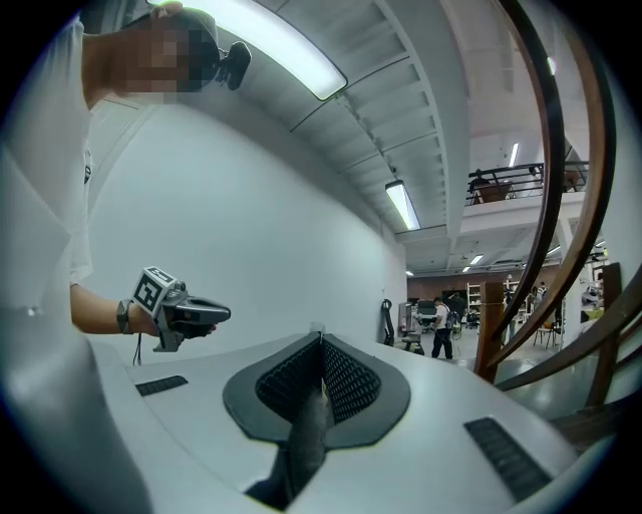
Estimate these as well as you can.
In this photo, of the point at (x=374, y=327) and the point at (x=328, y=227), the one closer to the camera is the point at (x=328, y=227).
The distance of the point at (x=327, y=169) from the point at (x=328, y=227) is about 0.7 m.
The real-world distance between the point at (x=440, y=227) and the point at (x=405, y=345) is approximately 2.4 m.
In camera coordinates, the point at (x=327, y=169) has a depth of 1.5 m.
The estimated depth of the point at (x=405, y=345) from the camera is 1.7 m.
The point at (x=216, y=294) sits 0.6 m from the camera.
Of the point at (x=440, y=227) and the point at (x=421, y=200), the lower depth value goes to the point at (x=421, y=200).
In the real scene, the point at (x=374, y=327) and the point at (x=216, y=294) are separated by 2.0 m, point to point.
